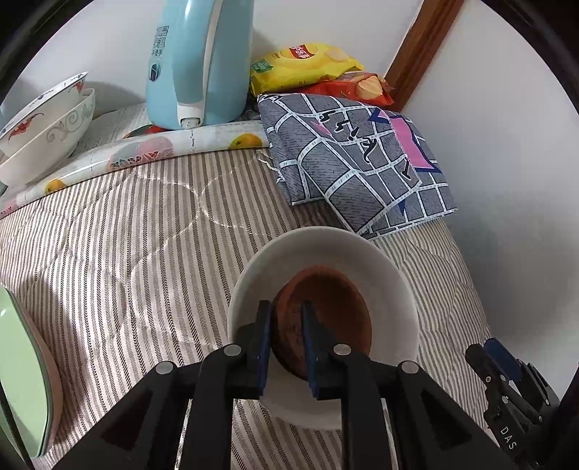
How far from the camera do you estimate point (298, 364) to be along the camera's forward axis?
0.329 ft

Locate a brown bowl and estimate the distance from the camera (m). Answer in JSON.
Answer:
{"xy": [337, 315], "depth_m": 0.138}

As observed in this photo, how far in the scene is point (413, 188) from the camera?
0.802ft

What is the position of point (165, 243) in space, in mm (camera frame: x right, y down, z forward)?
(-103, -7, 170)

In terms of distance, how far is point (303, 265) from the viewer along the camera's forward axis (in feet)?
0.483

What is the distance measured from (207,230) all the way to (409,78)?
540mm

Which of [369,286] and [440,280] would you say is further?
[440,280]

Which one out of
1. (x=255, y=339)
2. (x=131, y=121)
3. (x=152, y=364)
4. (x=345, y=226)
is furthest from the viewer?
(x=131, y=121)

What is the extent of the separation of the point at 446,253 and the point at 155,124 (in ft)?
1.443

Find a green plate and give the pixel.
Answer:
(18, 380)

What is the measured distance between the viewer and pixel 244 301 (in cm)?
11.2

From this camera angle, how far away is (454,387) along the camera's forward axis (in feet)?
0.551

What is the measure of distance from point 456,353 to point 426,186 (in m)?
0.230

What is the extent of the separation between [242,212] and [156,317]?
119 mm

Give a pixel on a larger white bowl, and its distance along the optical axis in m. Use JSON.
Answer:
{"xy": [391, 275], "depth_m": 0.143}

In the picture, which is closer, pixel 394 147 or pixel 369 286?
pixel 369 286

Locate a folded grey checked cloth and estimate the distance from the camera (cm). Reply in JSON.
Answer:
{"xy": [362, 162], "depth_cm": 22.1}

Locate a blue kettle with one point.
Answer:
(199, 61)

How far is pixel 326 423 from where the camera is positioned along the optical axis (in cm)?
8.8

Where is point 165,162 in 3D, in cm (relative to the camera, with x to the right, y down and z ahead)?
(-13.4, -9.9, 20.7)

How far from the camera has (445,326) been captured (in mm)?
205

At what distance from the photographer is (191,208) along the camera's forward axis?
191mm
